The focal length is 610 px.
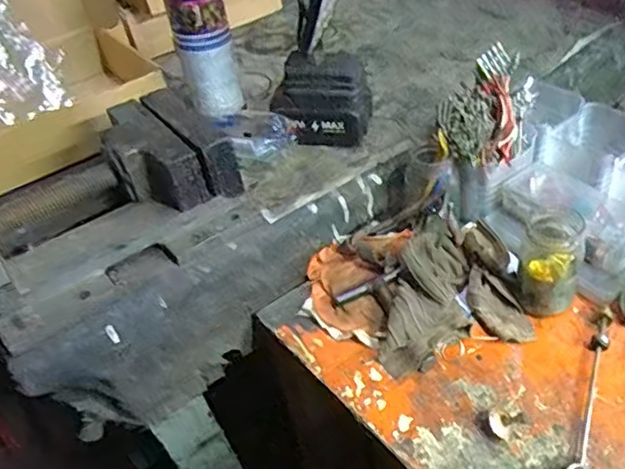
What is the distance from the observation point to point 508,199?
0.676 metres

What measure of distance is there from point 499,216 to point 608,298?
15.8cm

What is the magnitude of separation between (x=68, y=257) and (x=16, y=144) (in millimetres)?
208

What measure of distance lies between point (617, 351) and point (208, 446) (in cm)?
47.6

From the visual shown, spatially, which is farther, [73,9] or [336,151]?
[73,9]

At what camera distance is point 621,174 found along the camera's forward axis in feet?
2.114

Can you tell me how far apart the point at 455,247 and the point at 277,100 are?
27.2 cm

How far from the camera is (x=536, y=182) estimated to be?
0.685 m

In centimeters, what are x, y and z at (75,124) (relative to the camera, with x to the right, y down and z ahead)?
(-26.6, -12.5, 74.7)

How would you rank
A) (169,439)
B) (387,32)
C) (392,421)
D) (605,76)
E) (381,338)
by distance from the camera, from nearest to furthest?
(392,421) < (381,338) < (169,439) < (605,76) < (387,32)

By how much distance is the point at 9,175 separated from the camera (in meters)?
0.737

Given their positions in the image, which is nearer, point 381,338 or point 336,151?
point 381,338

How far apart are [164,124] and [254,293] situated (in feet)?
0.645

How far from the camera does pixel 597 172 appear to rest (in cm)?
65.9

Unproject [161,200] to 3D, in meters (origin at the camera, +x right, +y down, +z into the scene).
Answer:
(-0.145, -0.033, 0.630)

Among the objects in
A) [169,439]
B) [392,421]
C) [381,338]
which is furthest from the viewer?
[169,439]

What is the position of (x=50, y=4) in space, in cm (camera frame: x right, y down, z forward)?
(-34.2, -30.7, 87.8)

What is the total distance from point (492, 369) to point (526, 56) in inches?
20.80

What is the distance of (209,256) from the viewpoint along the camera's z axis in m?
0.629

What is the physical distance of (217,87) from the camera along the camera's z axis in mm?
772

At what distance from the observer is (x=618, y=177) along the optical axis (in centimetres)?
64.6

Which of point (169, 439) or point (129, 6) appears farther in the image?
point (129, 6)

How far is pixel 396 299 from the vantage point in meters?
0.610
